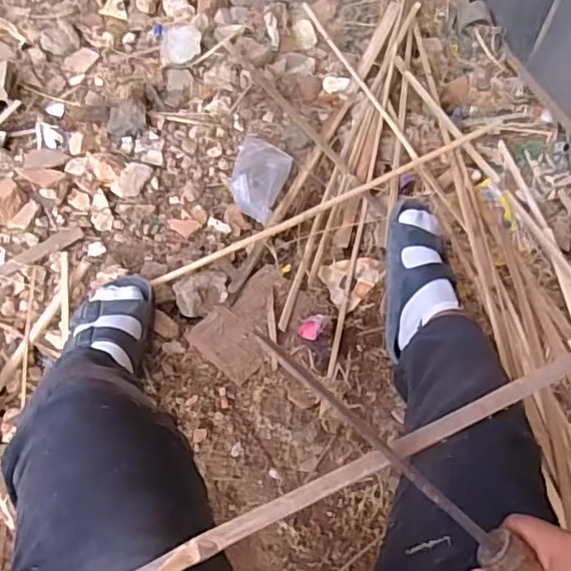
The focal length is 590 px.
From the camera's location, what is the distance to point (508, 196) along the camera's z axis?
106.9cm

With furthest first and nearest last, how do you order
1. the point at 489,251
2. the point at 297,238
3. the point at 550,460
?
1. the point at 297,238
2. the point at 489,251
3. the point at 550,460

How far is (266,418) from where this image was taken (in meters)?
0.874

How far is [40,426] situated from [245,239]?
0.643 m

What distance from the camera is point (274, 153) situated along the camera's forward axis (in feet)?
3.939

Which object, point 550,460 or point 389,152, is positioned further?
point 389,152

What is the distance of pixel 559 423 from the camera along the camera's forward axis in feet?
2.680

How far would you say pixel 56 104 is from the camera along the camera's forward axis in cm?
129.5

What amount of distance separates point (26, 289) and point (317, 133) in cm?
62.0

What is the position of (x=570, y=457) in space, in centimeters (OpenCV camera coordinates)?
(38.1, 23.0, 78.6)

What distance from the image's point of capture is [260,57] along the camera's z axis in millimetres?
1361

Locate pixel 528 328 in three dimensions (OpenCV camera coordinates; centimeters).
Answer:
(36.6, 6.5, 89.8)

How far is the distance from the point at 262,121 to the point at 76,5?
2.043 ft

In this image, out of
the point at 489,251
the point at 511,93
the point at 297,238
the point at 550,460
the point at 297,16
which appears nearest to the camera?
the point at 550,460

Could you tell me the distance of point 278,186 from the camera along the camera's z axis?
116.6 cm

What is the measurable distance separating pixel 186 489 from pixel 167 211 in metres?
0.746

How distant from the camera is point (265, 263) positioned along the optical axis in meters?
1.025

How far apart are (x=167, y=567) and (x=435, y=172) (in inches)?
35.71

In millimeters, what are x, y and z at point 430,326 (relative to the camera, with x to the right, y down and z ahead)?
(208, 59, 854)

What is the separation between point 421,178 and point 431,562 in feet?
2.429

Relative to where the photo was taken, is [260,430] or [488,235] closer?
[260,430]

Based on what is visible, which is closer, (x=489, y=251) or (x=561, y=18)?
(x=489, y=251)

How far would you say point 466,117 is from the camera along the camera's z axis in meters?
1.218
